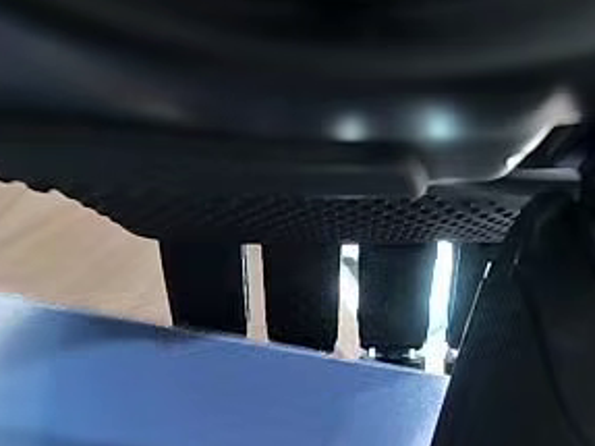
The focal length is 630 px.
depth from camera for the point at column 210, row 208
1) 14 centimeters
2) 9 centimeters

2) 9 centimeters

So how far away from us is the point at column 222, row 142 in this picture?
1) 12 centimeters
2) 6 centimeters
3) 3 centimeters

2) 6 centimeters

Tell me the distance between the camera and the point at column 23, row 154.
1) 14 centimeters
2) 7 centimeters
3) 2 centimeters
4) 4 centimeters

2) 7 centimeters

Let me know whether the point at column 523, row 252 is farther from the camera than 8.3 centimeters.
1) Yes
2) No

2) No

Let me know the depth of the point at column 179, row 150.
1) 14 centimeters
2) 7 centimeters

2) 7 centimeters

